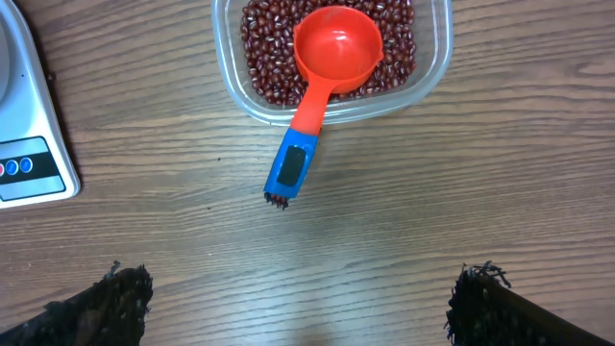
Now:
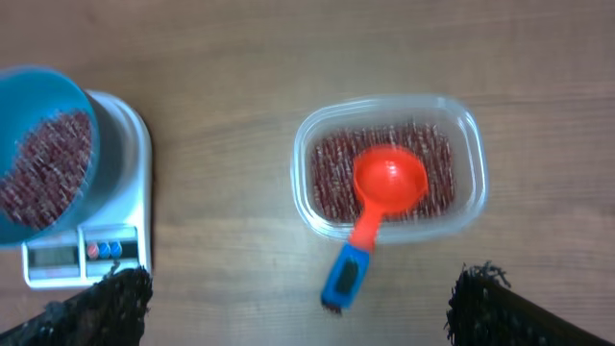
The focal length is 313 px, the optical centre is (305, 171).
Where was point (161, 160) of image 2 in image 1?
[55, 50]
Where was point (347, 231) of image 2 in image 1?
[292, 116]
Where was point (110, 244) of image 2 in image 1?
[17, 160]
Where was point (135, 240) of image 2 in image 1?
[47, 152]
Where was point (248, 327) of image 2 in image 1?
[201, 227]
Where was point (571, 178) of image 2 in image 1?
[541, 35]
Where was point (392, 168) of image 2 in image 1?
[341, 34]
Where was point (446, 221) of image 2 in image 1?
[403, 93]
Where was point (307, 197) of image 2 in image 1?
[243, 82]
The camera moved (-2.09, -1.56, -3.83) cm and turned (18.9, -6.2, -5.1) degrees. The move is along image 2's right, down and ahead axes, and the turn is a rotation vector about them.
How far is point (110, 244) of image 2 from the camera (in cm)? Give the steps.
In image 1: (17, 160)
Lens distortion: small
Corrected for the turn = (17, 160) rotated by (-18.9, 6.2, 5.1) degrees = (65, 239)
Parallax in x = 65 - 110 = -45 px
Pixels from centre = 65 - 305 = -240 px
Depth = (focal length * move right - pixels from centre * move ahead) / parallax = (313 * (-2.09) - (-240) * (-3.83)) / (-45) = (-654.17 - 919.2) / (-45) = -1573.37 / (-45) = 35.0 cm
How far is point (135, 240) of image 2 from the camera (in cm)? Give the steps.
In image 1: (47, 152)
Lens distortion: small
Corrected for the turn = (47, 152) rotated by (-18.9, 6.2, 5.1) degrees = (93, 234)
Parallax in x = 93 - 135 = -42 px
Pixels from centre = 93 - 305 = -212 px
Depth = (focal length * move right - pixels from centre * move ahead) / parallax = (313 * (-2.09) - (-212) * (-3.83)) / (-42) = (-654.17 - 811.96) / (-42) = -1466.13 / (-42) = 34.9 cm
